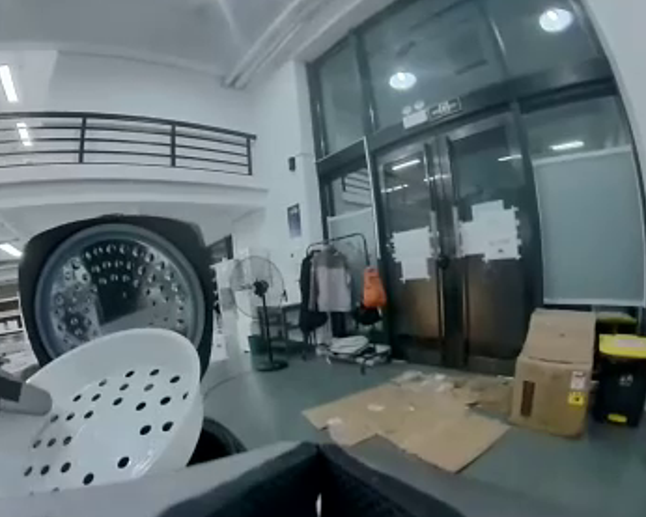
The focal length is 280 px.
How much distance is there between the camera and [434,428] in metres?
1.628

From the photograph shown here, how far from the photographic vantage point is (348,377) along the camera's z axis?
2.778m

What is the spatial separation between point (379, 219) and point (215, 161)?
2799 millimetres

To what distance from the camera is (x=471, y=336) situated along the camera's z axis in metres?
2.560

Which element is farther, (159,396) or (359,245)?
(359,245)

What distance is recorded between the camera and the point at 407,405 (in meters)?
1.991

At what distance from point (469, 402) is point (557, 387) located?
75.9cm

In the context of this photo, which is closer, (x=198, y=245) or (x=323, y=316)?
(x=198, y=245)

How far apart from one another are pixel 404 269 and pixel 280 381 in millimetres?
1876

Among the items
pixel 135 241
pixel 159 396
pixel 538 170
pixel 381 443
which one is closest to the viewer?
pixel 159 396

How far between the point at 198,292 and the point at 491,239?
2701 millimetres

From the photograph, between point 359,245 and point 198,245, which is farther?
point 359,245

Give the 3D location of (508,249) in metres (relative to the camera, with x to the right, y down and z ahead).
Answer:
(1.671, -0.132, 2.308)

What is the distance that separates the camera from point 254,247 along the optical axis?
16.408ft

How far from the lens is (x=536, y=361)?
56.80 inches

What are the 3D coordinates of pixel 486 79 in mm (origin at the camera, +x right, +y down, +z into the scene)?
(1576, -1822, 2411)

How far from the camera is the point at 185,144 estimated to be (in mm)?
4073

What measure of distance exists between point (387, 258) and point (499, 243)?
50.24 inches

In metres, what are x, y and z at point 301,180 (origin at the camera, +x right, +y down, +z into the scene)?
(-0.297, -1.102, 3.960)

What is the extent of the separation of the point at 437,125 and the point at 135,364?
3.198 meters

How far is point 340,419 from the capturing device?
6.264 ft

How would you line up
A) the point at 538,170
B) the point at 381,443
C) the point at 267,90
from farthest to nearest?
the point at 267,90
the point at 538,170
the point at 381,443

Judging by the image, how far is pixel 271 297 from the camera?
4.096m
